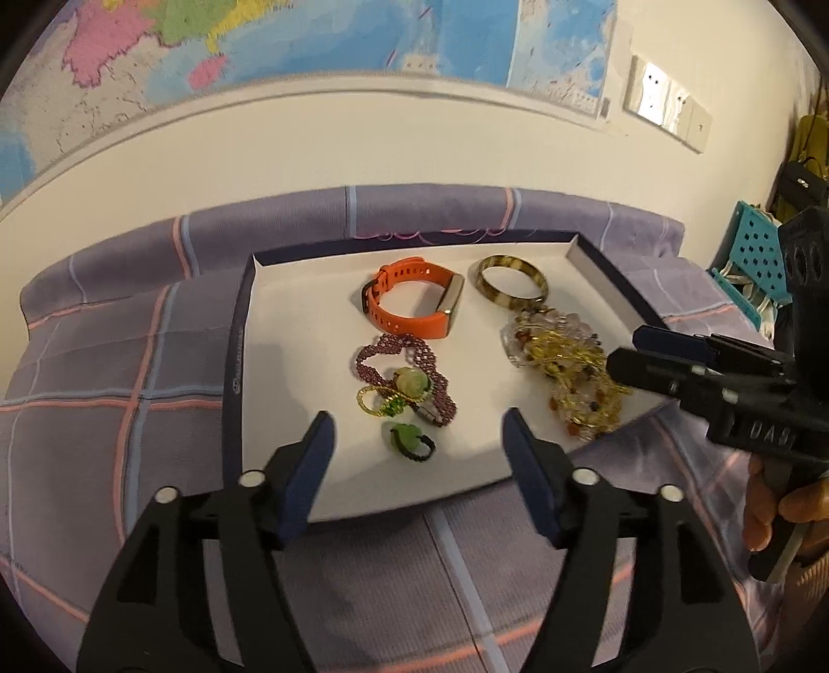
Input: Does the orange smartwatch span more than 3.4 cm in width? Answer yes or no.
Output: yes
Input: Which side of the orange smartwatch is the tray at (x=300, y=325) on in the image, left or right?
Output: left
